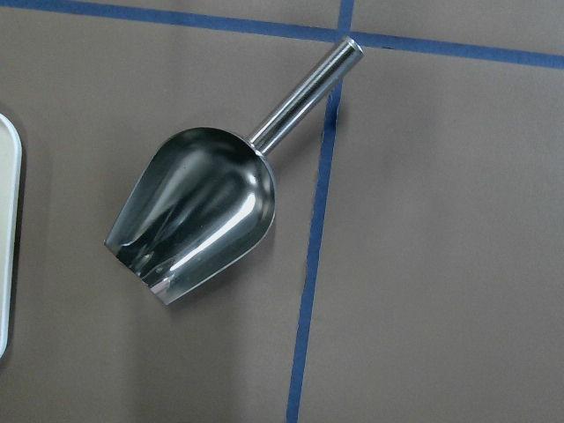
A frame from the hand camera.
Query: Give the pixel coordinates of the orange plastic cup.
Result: I'd need a view that shows the orange plastic cup, and this one doesn't.
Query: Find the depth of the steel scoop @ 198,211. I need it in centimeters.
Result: Roughly 28.4 centimetres from the viewpoint.
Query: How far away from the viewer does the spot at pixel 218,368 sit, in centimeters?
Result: The camera is 32.1 centimetres from the spot at pixel 218,368.
